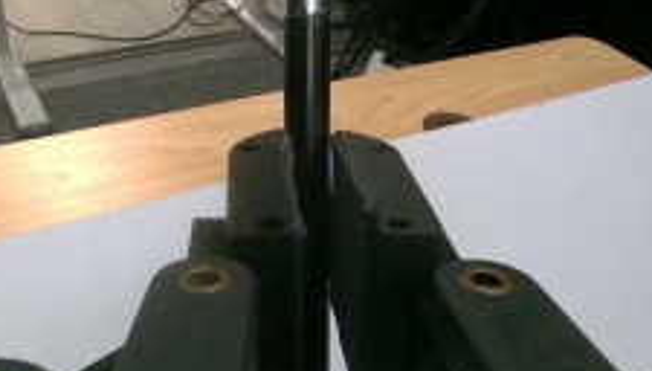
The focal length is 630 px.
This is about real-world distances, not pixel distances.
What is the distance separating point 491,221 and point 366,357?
0.275 m

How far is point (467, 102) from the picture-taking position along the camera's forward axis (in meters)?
0.488

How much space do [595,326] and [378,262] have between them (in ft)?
0.826

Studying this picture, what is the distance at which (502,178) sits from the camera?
385 mm

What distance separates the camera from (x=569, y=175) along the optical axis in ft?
1.311

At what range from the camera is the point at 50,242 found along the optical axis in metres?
0.277

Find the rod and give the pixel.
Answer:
(305,114)

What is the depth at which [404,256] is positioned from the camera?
3.33 inches

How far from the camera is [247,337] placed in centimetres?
6.7

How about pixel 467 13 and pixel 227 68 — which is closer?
pixel 467 13

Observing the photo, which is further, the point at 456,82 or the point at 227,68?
the point at 227,68

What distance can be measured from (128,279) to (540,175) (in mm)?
253

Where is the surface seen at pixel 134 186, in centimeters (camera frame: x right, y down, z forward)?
(-10.8, 0.1, 34.9)

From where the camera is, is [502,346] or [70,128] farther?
[70,128]

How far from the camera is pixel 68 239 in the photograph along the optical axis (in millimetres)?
281

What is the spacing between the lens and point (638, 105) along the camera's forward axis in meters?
0.489

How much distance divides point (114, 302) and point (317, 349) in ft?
0.590

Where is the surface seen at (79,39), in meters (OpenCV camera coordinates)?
(-0.676, -0.400, 1.714)
